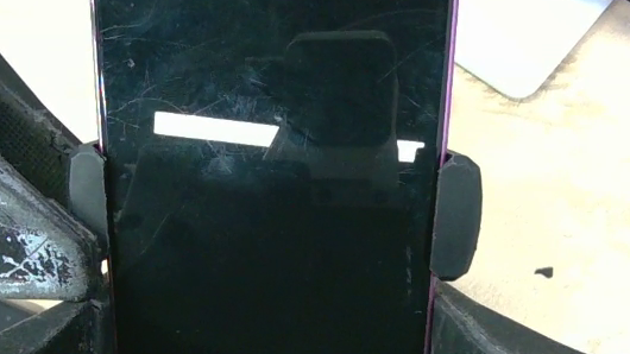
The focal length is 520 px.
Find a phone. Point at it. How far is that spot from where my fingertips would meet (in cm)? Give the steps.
Where the fingertips would meet: at (270, 271), depth ≈ 15.0 cm
Phone: at (275, 26), depth ≈ 9.7 cm
Forward = object depth − fingertip depth = 9.7 − 15.0 = -5.3 cm
Right of the fingertips ≈ 0.1 cm
Down from the fingertips ≈ -5.1 cm
Straight-line distance = √(forward² + right² + down²) = √((-5.3)² + 0.1² + (-5.1)²) = 7.4 cm
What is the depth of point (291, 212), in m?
0.104
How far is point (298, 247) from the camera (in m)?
0.105
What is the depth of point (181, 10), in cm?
9.8
